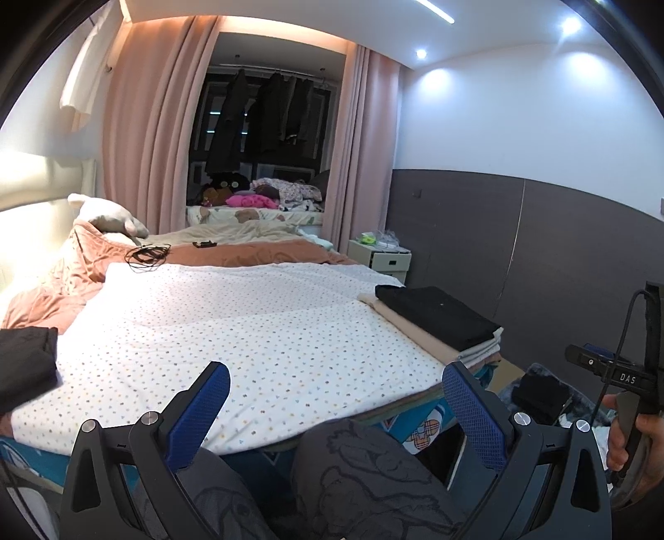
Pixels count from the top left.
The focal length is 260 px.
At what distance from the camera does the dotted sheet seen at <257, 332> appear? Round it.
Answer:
64 cm
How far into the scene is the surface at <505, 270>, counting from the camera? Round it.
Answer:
139 cm
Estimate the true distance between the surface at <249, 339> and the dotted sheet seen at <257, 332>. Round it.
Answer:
4 cm
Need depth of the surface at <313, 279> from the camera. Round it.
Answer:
112 cm
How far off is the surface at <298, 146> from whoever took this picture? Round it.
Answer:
259 cm
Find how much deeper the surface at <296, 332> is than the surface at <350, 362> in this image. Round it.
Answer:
9 cm
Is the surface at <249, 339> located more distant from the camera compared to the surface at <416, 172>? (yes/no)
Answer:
No
